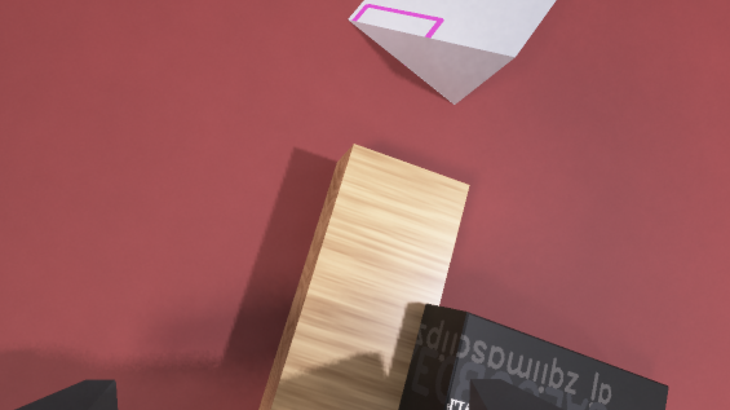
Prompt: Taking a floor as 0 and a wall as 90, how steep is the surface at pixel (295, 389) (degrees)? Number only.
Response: 0

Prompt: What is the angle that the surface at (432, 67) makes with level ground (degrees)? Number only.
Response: 90

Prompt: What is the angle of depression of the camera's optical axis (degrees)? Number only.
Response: 74

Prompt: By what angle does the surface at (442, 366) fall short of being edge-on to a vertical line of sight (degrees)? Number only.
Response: 18

